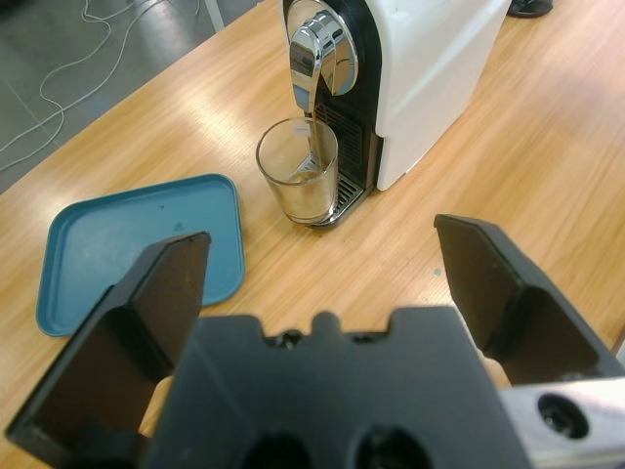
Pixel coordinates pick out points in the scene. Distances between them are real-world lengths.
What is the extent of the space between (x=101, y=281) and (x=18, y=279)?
11.6 centimetres

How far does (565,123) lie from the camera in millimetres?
366

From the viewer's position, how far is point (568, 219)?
0.318 meters

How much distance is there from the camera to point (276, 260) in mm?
331

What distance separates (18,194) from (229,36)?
1.325 feet

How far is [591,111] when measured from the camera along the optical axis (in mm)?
370

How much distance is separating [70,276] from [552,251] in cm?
54.9

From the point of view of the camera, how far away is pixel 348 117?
0.253 m

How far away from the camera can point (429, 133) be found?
1.078 feet

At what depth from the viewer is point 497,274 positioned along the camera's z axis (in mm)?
79

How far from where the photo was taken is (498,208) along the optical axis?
0.331m

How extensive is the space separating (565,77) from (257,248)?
0.485 meters

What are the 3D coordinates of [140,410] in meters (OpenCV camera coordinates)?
(-0.047, 0.042, 0.076)

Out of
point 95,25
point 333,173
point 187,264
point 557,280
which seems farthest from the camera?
point 95,25

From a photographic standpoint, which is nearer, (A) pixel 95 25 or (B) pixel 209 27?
(B) pixel 209 27

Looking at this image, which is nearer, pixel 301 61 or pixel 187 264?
pixel 187 264

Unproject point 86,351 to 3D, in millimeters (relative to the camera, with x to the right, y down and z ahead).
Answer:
(-51, 21, 62)

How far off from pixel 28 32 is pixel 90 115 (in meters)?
1.277

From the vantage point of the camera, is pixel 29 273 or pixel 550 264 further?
pixel 29 273

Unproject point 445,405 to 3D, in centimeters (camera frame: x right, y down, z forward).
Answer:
(1.9, 2.3, 4.3)

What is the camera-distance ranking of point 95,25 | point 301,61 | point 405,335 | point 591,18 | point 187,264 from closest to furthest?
point 405,335 → point 187,264 → point 301,61 → point 591,18 → point 95,25

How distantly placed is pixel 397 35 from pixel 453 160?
0.221 m

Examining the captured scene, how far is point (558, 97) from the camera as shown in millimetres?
383
